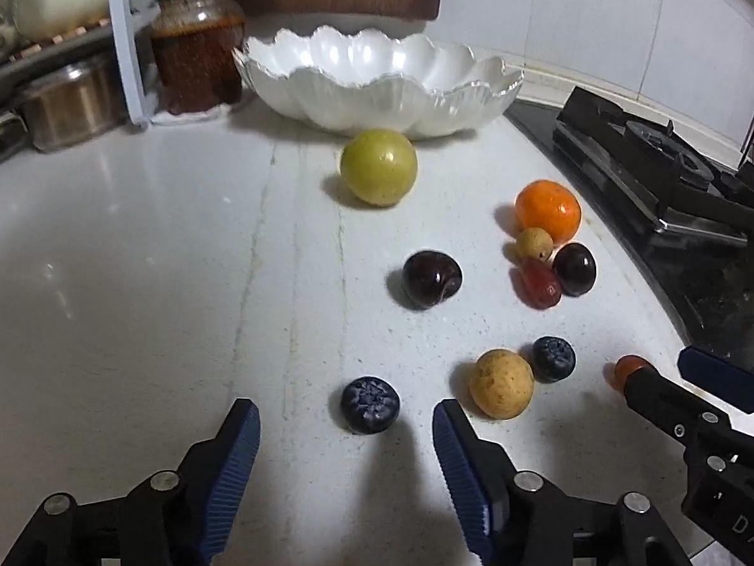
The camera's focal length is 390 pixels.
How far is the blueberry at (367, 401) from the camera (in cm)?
14.5
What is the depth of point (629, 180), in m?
0.270
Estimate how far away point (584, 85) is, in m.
0.455
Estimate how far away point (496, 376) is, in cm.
13.4
